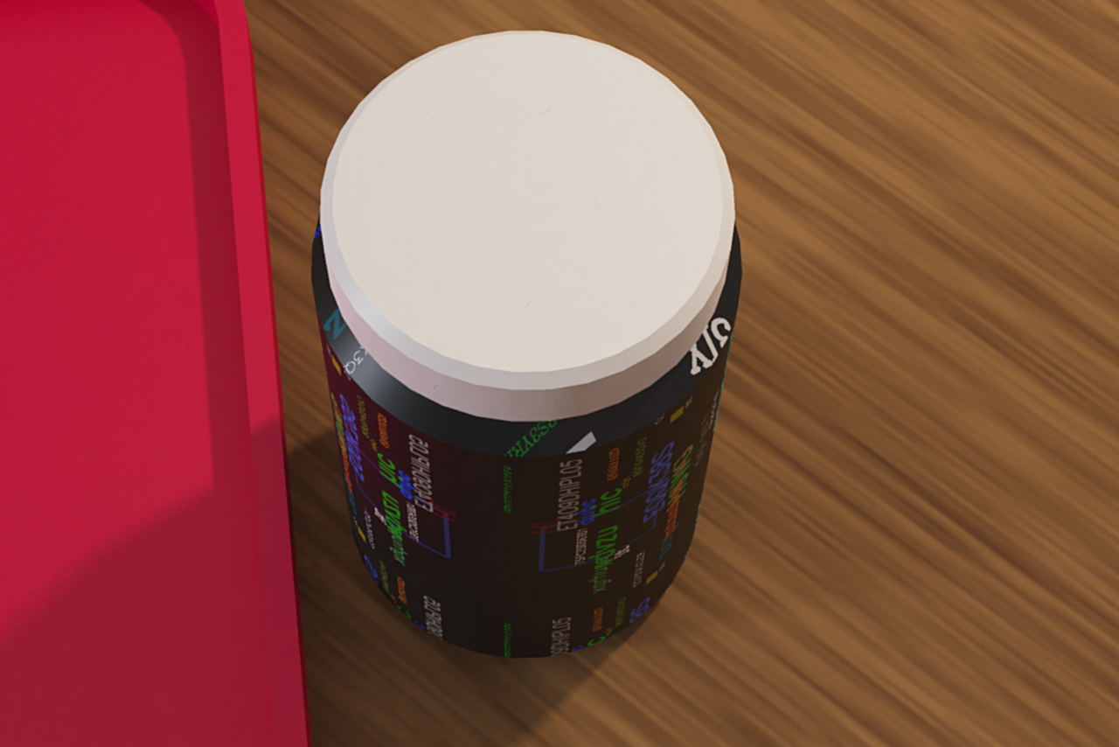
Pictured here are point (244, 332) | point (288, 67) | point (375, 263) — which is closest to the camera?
point (375, 263)

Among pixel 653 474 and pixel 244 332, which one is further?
pixel 244 332

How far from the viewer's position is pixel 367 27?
511 mm

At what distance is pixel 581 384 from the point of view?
342 mm

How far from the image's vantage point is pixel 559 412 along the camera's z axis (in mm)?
349

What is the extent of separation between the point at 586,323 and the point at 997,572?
5.80 inches

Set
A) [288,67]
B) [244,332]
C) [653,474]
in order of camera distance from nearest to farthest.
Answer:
[653,474] < [244,332] < [288,67]

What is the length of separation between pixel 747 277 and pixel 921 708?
99 mm

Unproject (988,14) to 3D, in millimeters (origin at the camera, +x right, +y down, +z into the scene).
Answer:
(96, -80, 516)

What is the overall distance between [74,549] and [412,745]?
77 mm

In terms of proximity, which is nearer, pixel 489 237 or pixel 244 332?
pixel 489 237

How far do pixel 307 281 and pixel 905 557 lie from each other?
136mm

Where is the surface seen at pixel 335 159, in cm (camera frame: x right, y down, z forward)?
(-3.5, -3.3, 35.7)

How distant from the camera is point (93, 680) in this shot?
1.445 feet

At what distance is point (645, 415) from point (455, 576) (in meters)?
0.066

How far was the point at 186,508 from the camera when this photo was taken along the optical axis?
0.456 m

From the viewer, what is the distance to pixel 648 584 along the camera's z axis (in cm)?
43.1

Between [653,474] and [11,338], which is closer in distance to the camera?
[653,474]

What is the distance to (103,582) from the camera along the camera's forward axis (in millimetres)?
449

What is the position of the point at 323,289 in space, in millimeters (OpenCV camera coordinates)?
(-37, -13, 367)

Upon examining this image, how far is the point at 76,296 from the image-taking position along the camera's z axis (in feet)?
1.563

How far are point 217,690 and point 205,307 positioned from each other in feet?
0.271

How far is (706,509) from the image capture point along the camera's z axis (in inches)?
18.18
